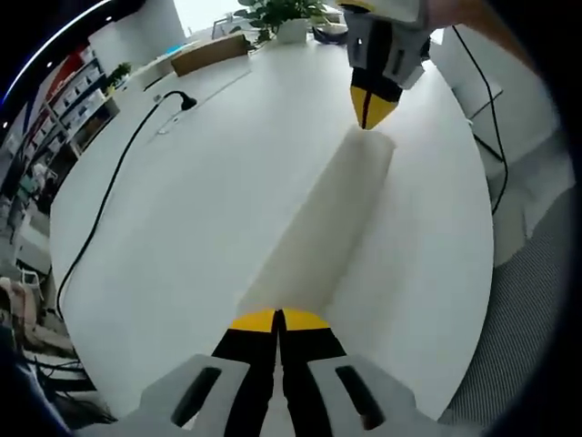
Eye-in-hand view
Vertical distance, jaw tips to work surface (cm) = 3.0
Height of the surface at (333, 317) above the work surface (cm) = 0.0
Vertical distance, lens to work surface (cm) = 16.3
